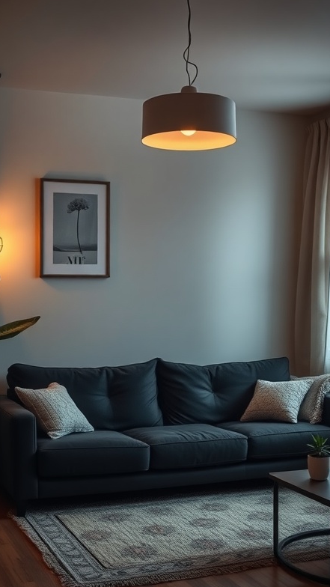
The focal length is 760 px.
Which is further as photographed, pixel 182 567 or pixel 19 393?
pixel 19 393

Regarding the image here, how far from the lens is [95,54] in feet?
15.1

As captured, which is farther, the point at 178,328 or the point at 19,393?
the point at 178,328

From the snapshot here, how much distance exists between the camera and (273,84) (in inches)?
210

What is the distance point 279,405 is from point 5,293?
209 centimetres

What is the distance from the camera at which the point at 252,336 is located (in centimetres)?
619

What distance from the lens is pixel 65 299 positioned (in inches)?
219

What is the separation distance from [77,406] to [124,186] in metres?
1.73

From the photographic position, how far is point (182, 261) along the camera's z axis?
5.93 meters

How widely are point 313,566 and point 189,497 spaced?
52.0 inches

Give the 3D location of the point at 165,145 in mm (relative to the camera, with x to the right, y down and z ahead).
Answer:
(0, -724, 3712)

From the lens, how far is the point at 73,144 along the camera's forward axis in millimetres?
5575

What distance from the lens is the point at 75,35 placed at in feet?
13.9

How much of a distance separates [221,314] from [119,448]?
1868 mm

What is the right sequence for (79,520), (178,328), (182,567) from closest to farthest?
1. (182,567)
2. (79,520)
3. (178,328)

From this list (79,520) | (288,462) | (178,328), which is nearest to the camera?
(79,520)

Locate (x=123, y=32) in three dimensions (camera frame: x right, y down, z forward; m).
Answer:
(-0.23, -1.44, 4.19)

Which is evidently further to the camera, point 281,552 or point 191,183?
point 191,183

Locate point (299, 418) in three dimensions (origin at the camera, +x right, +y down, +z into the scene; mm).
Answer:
(952, 886, 5352)

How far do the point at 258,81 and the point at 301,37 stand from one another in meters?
0.94

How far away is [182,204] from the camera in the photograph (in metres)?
5.93

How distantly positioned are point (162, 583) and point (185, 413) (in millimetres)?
2075

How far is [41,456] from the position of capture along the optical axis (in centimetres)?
435
